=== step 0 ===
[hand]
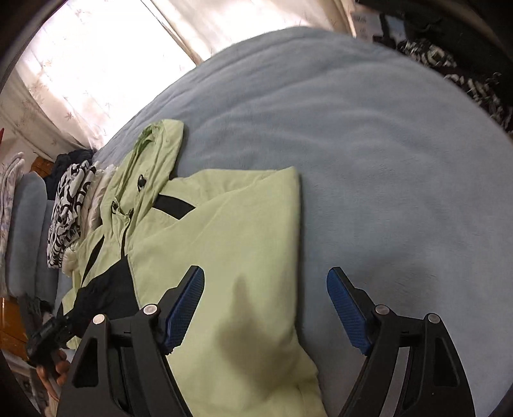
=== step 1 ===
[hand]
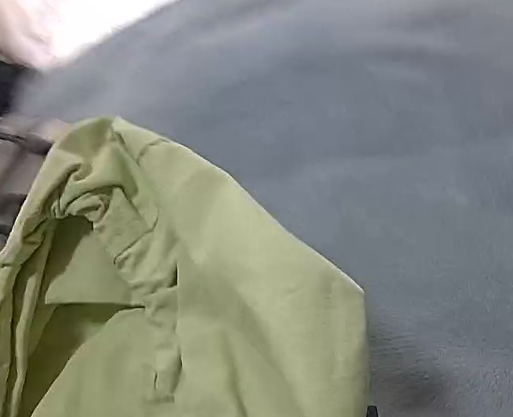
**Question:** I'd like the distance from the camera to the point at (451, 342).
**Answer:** ~24.3 cm.

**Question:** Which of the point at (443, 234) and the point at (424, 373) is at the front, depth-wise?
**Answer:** The point at (424, 373).

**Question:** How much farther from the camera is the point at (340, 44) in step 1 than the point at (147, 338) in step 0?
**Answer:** 43.1 cm.

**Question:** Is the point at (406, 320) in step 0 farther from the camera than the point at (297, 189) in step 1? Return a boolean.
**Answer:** False

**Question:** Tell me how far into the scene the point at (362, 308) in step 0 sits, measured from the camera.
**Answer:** ~7.4 cm.

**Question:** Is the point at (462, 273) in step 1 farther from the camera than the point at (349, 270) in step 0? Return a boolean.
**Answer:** True

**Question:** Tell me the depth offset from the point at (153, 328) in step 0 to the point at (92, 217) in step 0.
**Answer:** ~34.2 cm.

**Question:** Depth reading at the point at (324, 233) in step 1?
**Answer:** ~33.6 cm.

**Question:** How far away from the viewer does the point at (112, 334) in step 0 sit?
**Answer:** ~5.5 cm.

